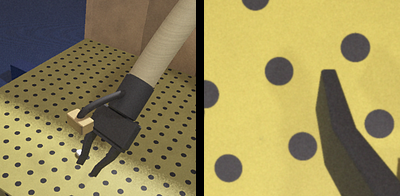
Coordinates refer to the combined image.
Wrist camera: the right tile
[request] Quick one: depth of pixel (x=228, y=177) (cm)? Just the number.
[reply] 17.7
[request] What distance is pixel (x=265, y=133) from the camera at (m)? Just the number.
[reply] 0.175
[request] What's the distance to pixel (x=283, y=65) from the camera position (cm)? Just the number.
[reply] 17.1
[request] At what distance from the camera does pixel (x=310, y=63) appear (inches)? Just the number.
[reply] 6.7
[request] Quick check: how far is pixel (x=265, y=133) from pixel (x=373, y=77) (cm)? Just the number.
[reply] 5.8
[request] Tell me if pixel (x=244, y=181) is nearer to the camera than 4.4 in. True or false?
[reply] False.
